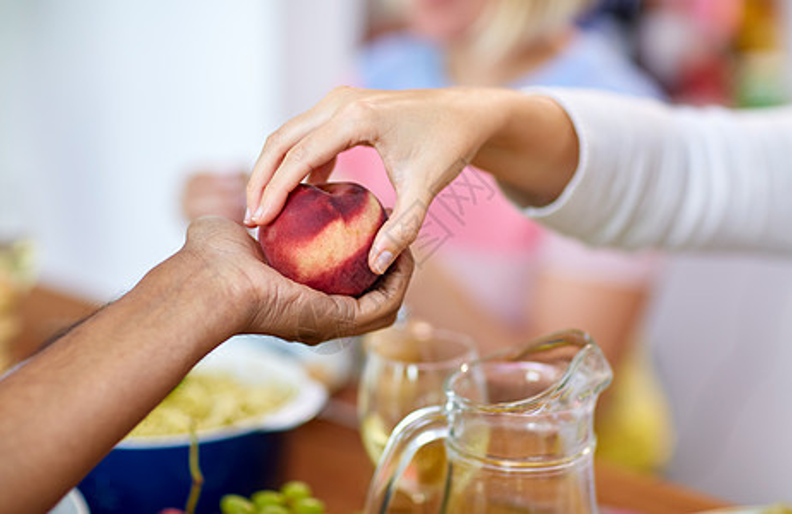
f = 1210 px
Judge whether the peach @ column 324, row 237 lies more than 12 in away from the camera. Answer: Yes
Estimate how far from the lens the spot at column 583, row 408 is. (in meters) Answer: 0.657
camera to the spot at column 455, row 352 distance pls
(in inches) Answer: 31.8
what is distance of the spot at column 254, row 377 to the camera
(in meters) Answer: 0.990
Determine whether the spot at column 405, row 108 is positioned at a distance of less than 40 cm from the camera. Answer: No
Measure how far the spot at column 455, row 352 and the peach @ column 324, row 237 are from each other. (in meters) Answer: 0.181
